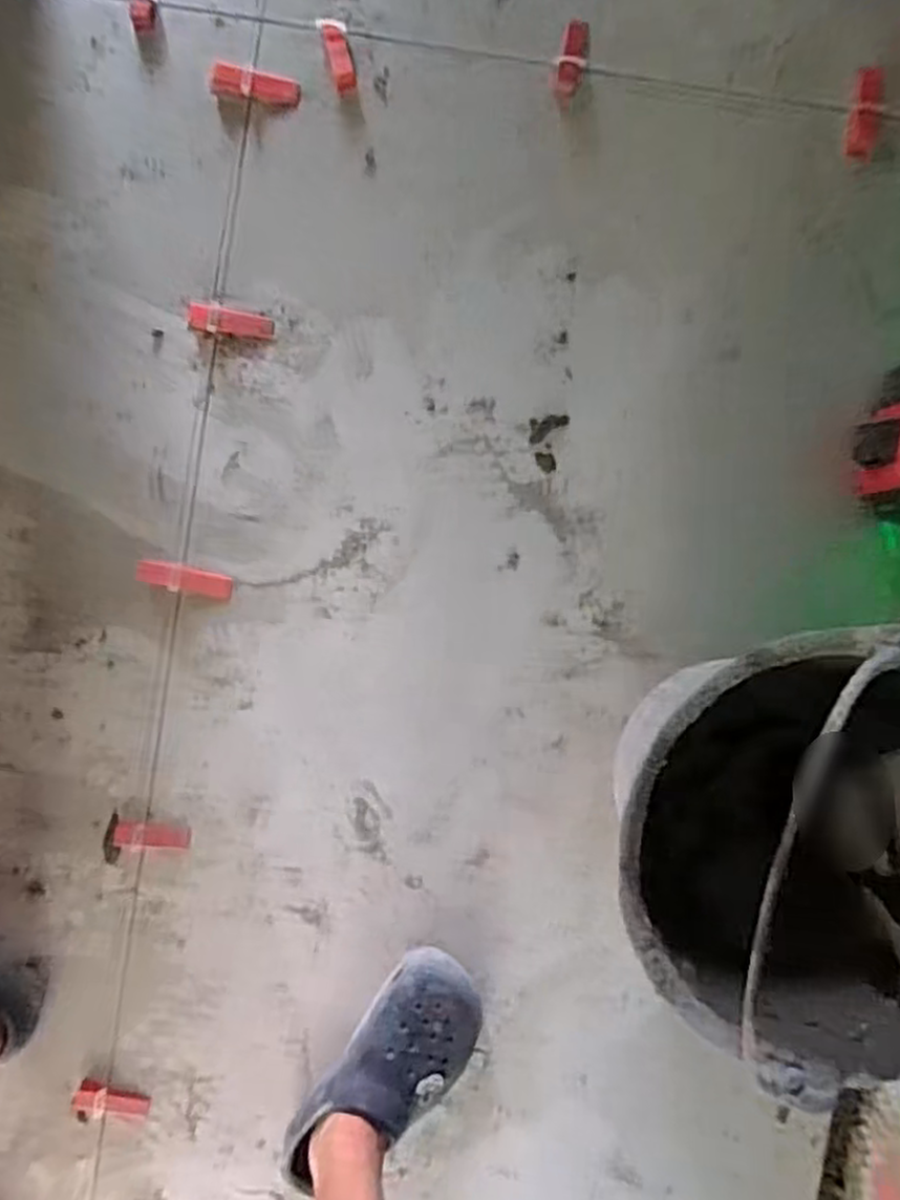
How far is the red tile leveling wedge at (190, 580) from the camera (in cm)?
78.0
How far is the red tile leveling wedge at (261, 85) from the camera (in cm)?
76.3
